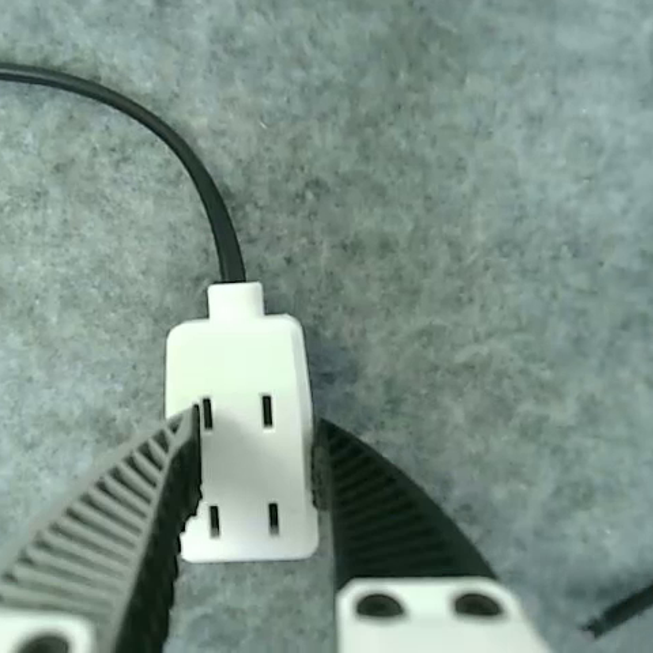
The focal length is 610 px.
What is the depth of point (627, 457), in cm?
15.2
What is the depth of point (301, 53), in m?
0.137
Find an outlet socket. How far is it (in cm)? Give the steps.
Location: (242, 434)
Edge pixels: (230, 285), (249, 560)
Size in the image = sqrt((249 - 230)^2 + (560 - 285)^2) = 276 px
Real size ≈ 5.5 cm
Depth = focal length * real size / size in the image = 610 * 5.5 / 276 = 12.2 cm
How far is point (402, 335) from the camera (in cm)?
14.3
